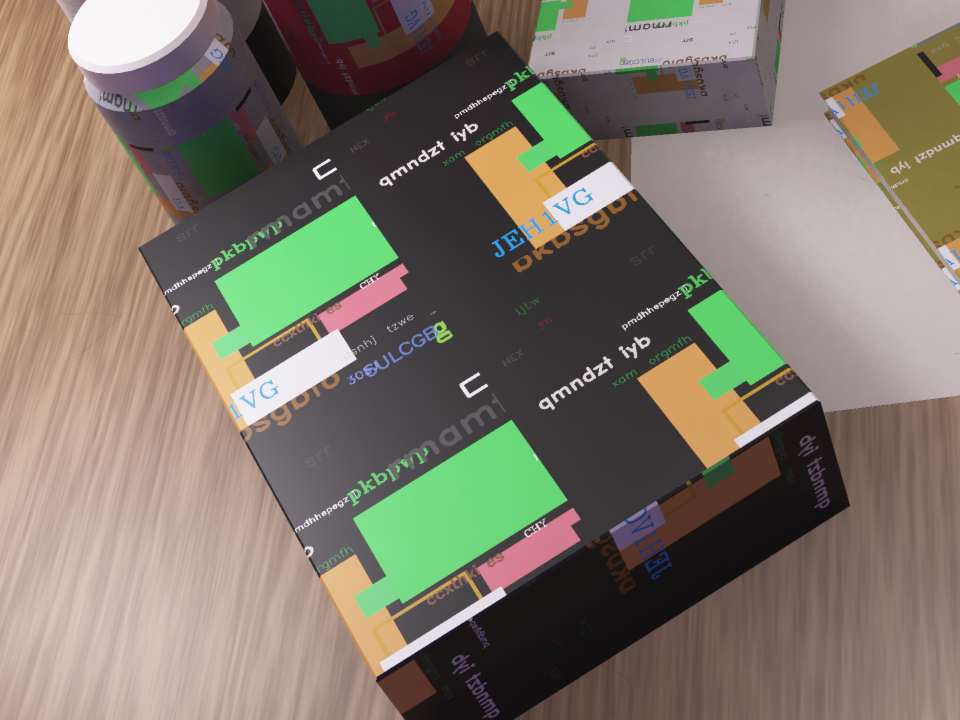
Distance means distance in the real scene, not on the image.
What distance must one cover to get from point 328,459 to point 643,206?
136 mm

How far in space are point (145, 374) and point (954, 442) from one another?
0.315 metres

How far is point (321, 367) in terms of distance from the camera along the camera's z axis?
0.638 metres

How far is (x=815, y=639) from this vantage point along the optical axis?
0.593 meters

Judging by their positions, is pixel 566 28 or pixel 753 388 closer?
pixel 753 388

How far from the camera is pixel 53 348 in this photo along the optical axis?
0.772 meters

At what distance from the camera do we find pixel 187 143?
718 mm

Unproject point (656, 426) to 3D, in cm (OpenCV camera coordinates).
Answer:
(5.4, 2.0, 58.3)

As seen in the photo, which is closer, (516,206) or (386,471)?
(386,471)

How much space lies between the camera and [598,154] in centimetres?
65.8

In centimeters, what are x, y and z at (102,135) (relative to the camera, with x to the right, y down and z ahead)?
(-16.8, -10.0, 84.3)

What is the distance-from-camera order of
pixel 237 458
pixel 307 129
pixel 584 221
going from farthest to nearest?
1. pixel 307 129
2. pixel 237 458
3. pixel 584 221

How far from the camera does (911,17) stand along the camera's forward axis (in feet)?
2.416

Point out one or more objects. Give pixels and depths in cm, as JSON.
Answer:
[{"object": "box", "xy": [492, 389], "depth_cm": 61.1}]

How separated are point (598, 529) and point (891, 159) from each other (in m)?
0.202

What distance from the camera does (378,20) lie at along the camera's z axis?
0.716 meters

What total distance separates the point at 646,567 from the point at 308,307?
0.509ft

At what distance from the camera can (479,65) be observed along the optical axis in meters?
0.703
